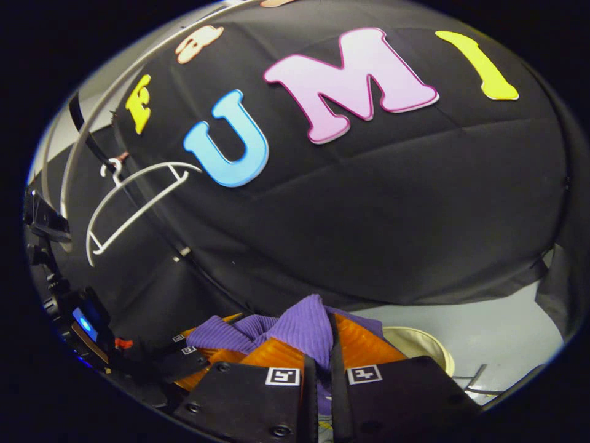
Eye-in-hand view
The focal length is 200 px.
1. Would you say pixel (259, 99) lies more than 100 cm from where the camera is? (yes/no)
No.
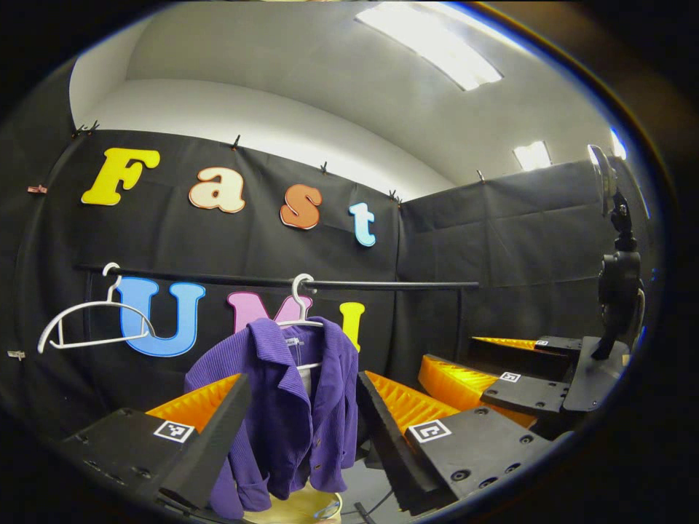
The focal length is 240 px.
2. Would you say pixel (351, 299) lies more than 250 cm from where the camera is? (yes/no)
No.
